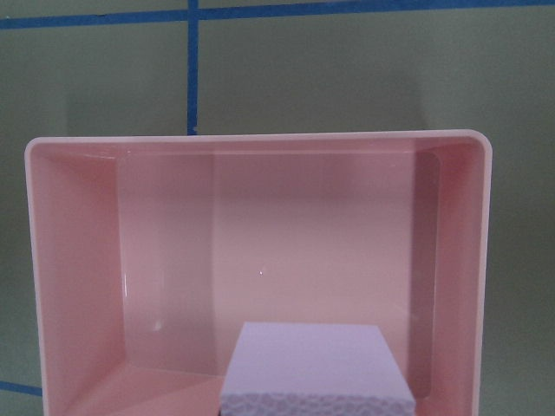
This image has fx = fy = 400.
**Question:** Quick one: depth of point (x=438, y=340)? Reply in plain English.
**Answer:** Point (x=438, y=340) sits about 342 millimeters away.

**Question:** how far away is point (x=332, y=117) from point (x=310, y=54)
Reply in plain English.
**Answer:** About 59 millimeters apart.

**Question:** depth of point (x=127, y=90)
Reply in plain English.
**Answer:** Point (x=127, y=90) sits about 389 millimeters away.

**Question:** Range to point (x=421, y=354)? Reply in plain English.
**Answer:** Estimated at 356 millimeters.

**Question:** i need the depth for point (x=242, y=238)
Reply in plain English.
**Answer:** That's 379 millimeters.

